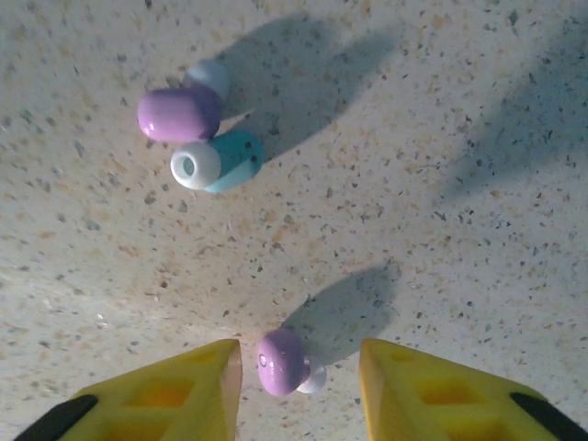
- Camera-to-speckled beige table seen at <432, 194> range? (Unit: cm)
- 12.4 cm.
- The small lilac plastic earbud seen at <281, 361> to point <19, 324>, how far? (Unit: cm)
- 8.0 cm.
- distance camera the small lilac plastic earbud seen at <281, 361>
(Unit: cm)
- 11.1 cm.
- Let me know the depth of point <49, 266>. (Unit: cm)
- 10.6 cm.
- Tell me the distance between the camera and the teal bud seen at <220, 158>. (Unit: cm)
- 9.4 cm.
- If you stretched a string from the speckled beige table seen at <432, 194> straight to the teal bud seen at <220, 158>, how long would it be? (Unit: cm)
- 7.4 cm.
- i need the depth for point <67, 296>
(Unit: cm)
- 10.9 cm.
